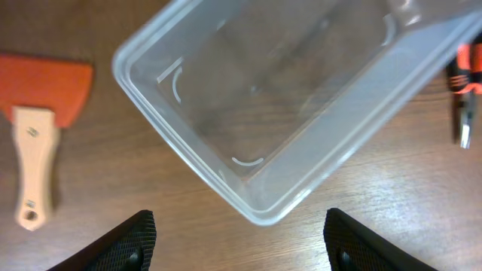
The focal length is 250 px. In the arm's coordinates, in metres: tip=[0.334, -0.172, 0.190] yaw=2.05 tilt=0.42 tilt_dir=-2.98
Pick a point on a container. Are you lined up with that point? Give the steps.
Container: pixel (266, 82)
Where the gripper would land: (217, 154)
Offset right in the picture ≈ 0.059 m
Offset up in the picture ≈ 0.088 m
Picture right, in the arm's axes = (cos(yaw), sin(yaw)) = (cos(2.05), sin(2.05)) = (-0.461, 0.887)
Picture up, in the arm's axes = (-sin(yaw), cos(yaw)) = (-0.887, -0.461)
Move = offset right × picture right + offset up × picture up = 0.059 × (-0.461, 0.887) + 0.088 × (-0.887, -0.461) = (-0.105, 0.012) m
Target = tip + move = (0.334, -0.172) + (-0.105, 0.012) = (0.229, -0.160) m
Distance to move = √((-0.105)² + 0.012²) = 0.106 m
Lined up (within 0.02 m)? 0.106 ≥ 0.02, so no
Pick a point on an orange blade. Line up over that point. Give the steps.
Orange blade: pixel (44, 83)
Where the gripper would land: (217, 154)
Offset right in the picture ≈ -0.184 m
Offset up in the picture ≈ 0.078 m
Picture right, in the arm's axes = (cos(yaw), sin(yaw)) = (cos(2.05), sin(2.05)) = (-0.461, 0.887)
Picture up, in the arm's axes = (-sin(yaw), cos(yaw)) = (-0.887, -0.461)
Move = offset right × picture right + offset up × picture up = -0.184 × (-0.461, 0.887) + 0.078 × (-0.887, -0.461) = (0.016, -0.199) m
Target = tip + move = (0.334, -0.172) + (0.016, -0.199) = (0.350, -0.371) m
Distance to move = √(0.016² + (-0.199)²) = 0.200 m
Lined up already (within 0.02 m)? 0.200 ≥ 0.02, so no
